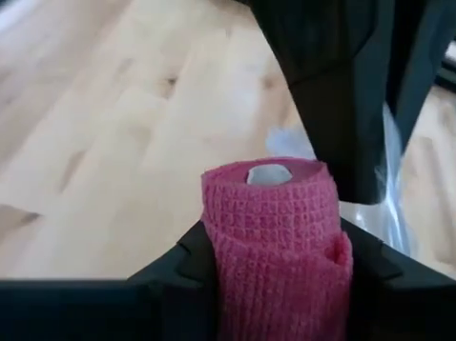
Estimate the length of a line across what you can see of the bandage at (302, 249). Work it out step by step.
Physical size: about 3.2 cm
Edge pixels: (213, 249), (352, 249)
Apparent size = 352 - 213 = 139 px
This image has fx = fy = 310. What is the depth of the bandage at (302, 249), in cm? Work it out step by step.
Distance from the camera = focal length * physical size / apparent size = 310 * 3.2 / 139 = 7.1 cm
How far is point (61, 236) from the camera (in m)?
0.212
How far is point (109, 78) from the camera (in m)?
0.293
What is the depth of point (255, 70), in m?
0.368
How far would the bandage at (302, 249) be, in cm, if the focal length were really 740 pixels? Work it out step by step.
Distance from the camera = focal length * physical size / apparent size = 740 * 3.2 / 139 = 17.0 cm
